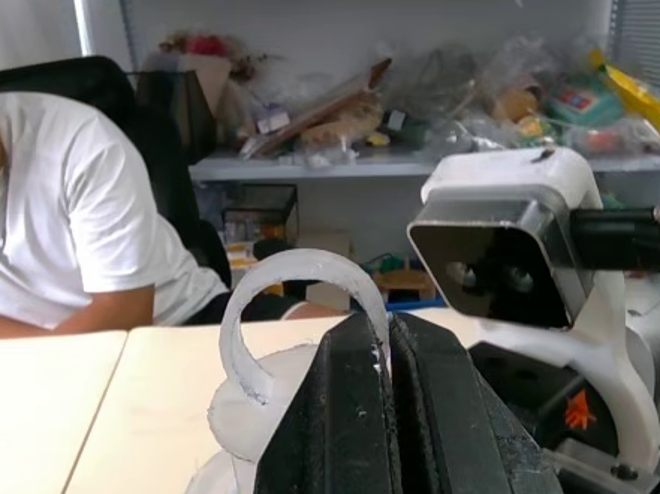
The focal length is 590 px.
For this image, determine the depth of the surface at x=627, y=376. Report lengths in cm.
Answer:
16.3
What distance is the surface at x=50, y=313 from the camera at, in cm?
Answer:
89.8
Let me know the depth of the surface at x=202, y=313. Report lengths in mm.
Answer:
1040
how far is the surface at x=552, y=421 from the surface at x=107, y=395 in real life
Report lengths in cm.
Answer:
44.6
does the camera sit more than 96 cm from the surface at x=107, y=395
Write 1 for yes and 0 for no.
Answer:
0
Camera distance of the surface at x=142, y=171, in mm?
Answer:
877
